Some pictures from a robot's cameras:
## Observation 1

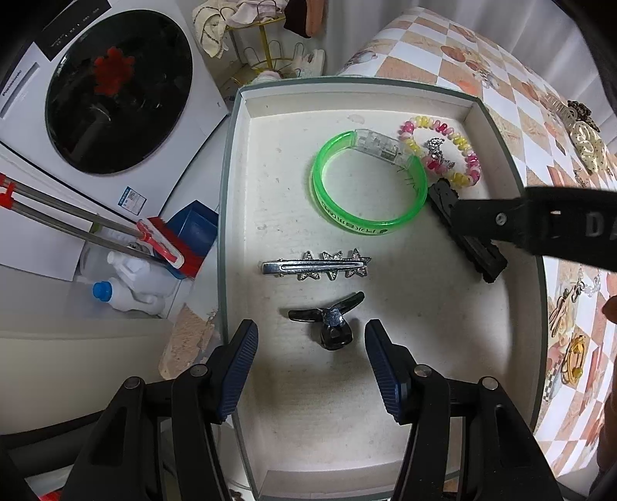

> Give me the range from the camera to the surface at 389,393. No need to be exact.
73 mm
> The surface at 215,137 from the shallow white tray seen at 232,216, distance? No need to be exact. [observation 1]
923 mm
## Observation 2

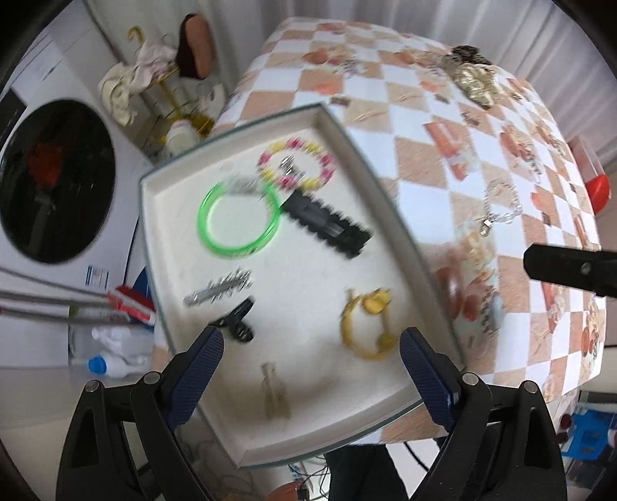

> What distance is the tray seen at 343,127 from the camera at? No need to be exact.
197 mm
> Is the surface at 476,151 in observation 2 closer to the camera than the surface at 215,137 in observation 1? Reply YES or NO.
YES
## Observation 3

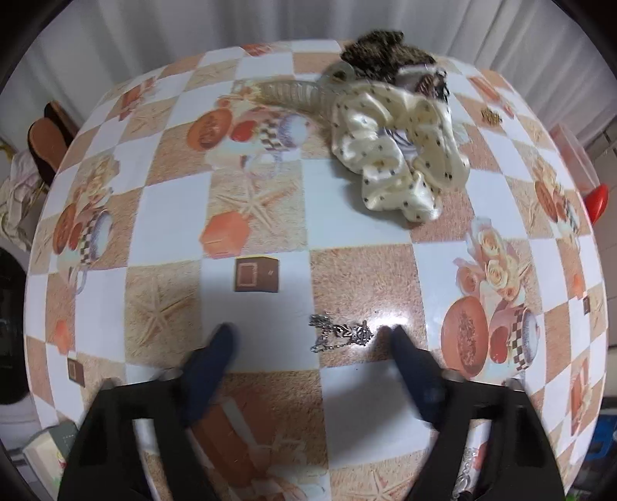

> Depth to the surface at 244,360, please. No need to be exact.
117 mm
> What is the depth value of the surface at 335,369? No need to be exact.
117 mm
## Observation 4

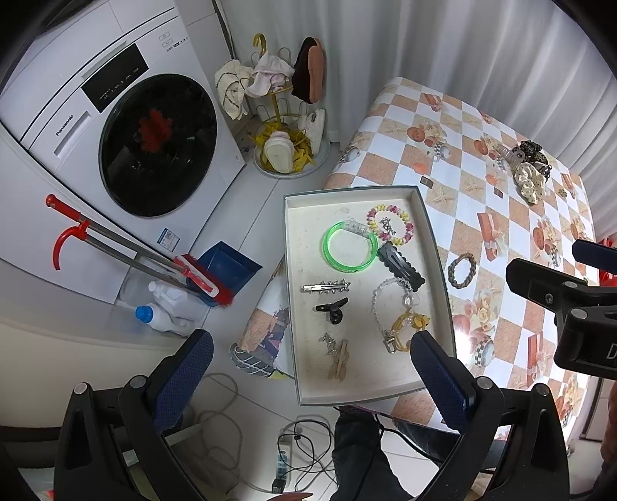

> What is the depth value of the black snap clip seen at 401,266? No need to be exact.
321 mm
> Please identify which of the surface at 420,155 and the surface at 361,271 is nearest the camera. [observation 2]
The surface at 361,271
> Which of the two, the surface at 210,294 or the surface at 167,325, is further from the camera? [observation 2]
The surface at 210,294
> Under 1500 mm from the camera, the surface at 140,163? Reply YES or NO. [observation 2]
YES
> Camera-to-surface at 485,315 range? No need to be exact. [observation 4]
294 mm
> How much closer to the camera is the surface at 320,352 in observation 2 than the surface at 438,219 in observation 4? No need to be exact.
167 mm
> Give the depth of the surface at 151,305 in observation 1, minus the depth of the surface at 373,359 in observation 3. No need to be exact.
532 mm
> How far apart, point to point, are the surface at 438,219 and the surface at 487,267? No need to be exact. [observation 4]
117 mm
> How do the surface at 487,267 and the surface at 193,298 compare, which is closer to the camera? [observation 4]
The surface at 487,267
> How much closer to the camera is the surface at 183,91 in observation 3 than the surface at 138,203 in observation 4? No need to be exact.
413 mm
